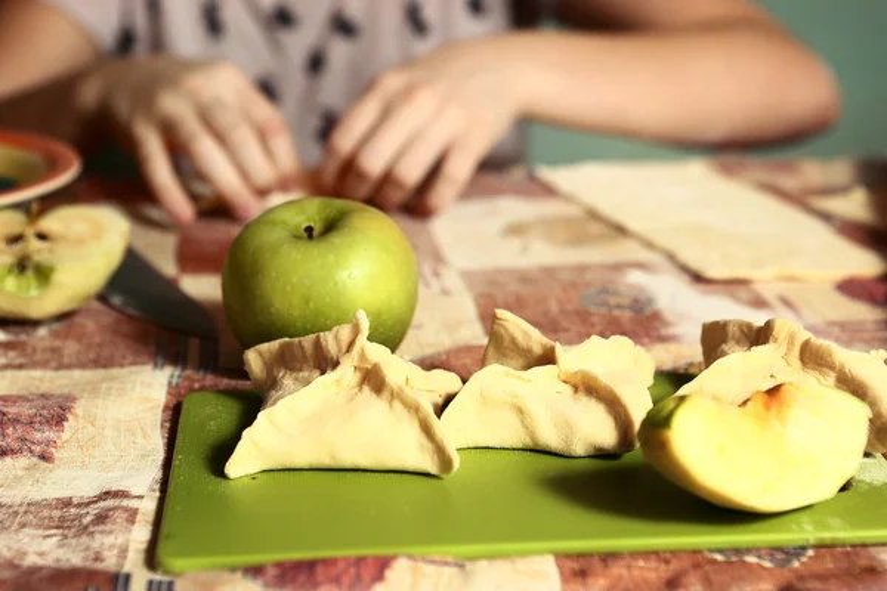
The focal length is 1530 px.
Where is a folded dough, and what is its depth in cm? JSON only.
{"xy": [343, 408], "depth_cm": 53.4}
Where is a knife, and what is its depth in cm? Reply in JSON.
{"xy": [155, 299], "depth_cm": 67.3}
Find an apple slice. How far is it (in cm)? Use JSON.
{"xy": [760, 445], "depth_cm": 49.8}
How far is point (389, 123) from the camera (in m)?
0.818
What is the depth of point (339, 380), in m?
0.543
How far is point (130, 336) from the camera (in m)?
0.649
